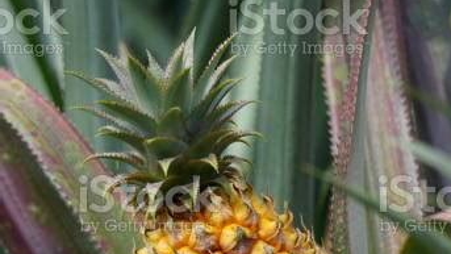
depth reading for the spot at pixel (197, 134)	909 millimeters
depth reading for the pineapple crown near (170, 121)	891 millimeters
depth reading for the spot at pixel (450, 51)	1119 millimeters
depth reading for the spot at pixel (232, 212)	899 millimeters
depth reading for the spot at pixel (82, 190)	992 millimeters
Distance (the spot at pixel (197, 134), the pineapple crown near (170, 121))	23 millimeters
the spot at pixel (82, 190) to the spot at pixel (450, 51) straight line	275 millimeters
